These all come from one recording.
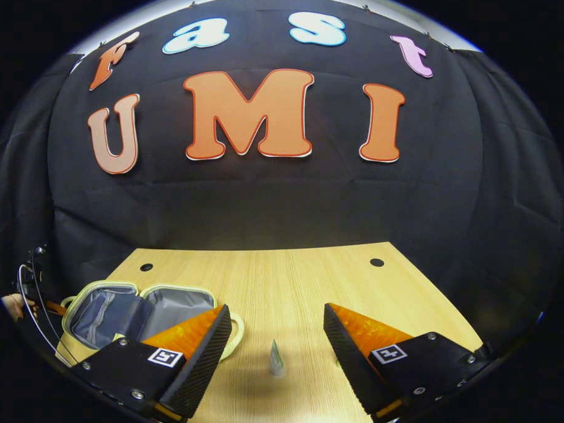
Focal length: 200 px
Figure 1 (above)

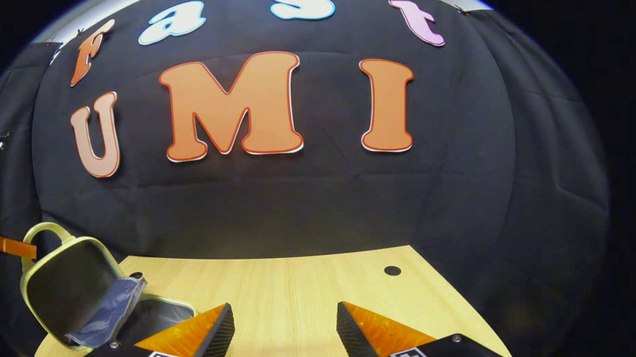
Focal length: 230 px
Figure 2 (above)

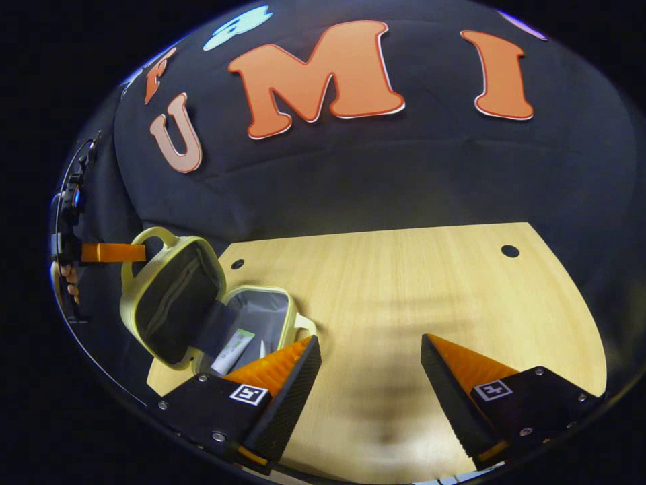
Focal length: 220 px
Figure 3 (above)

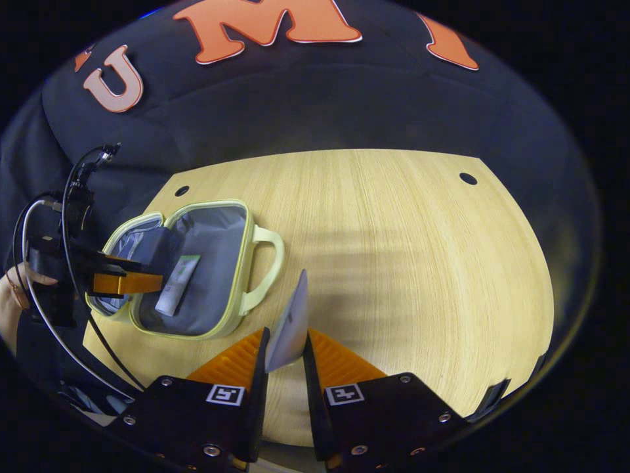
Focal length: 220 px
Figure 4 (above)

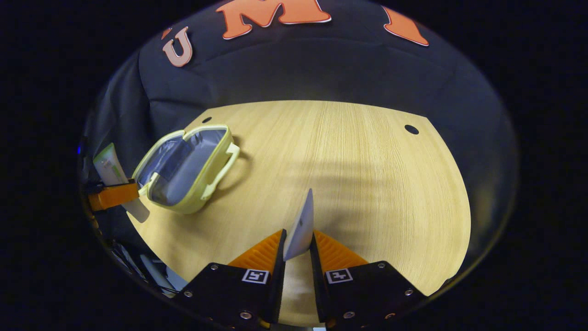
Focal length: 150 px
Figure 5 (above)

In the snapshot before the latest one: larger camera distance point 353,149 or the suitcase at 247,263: point 353,149
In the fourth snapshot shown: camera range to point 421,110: 41 cm
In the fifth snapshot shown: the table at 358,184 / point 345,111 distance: 34 cm
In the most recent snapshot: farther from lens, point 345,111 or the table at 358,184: point 345,111
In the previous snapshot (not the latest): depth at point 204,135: 50 cm
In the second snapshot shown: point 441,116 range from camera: 60 cm
